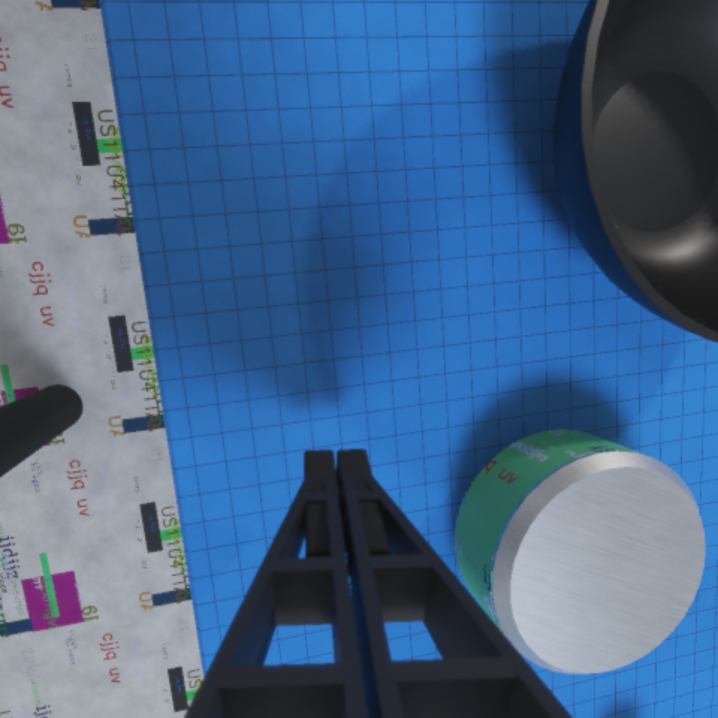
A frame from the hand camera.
fingertip plane to the bowl seen at column 684, row 160: 7.1 cm
the bowl seen at column 684, row 160 lateral displacement relative to the gripper: right: 14.0 cm
approach-axis distance from the fingertips to point column 364, row 265: 4.6 cm
point column 262, row 504 distance along gripper axis: 1.3 cm
pre-approach TCP alignment for the can seen at column 579, row 549: right: 8.3 cm, down: 3.2 cm
